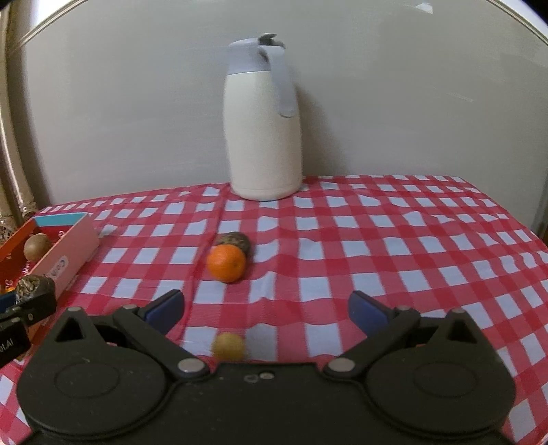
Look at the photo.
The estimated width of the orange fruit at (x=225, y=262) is 4.0 cm.
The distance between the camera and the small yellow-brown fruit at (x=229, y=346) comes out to 17.2 cm.
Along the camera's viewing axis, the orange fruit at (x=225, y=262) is 24.8 cm out.
